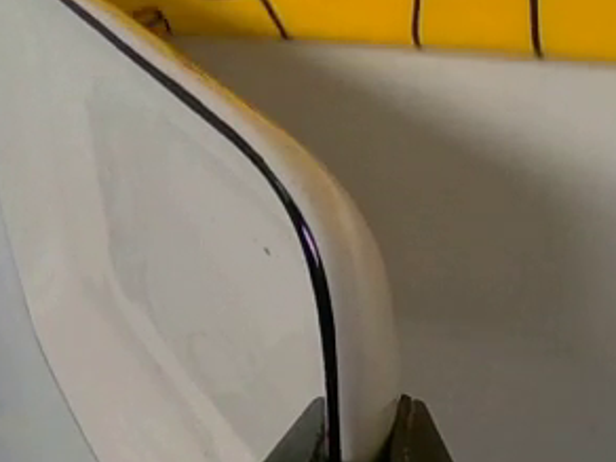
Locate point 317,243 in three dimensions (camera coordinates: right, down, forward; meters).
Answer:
(0.002, 0.002, 0.126)

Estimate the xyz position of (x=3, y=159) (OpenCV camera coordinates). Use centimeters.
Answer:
(-10.4, -2.4, 30.3)

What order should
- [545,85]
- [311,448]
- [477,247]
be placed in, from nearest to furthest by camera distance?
[311,448]
[545,85]
[477,247]

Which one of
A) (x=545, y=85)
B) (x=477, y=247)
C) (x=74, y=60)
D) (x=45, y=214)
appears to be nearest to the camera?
(x=545, y=85)

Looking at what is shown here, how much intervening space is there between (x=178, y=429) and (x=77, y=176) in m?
0.083

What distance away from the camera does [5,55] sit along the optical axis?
0.909 feet

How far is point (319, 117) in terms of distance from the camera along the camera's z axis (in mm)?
236

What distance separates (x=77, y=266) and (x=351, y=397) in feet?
0.584

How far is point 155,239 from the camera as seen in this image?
0.226 meters

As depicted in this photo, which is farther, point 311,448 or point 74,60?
point 74,60

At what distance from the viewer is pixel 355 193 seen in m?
0.231

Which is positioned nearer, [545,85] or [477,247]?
[545,85]

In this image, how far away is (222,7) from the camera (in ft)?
0.834

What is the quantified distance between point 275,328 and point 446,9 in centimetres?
8.6

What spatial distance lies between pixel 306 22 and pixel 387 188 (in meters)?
0.050

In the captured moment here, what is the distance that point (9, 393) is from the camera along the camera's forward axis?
0.419 meters

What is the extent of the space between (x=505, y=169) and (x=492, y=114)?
0.013 m

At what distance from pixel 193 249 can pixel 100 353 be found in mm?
85

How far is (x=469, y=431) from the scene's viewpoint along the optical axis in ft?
0.717

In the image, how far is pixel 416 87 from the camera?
210 millimetres

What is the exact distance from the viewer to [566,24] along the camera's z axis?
179 mm

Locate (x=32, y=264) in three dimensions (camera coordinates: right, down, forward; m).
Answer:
(-0.097, 0.013, 0.305)
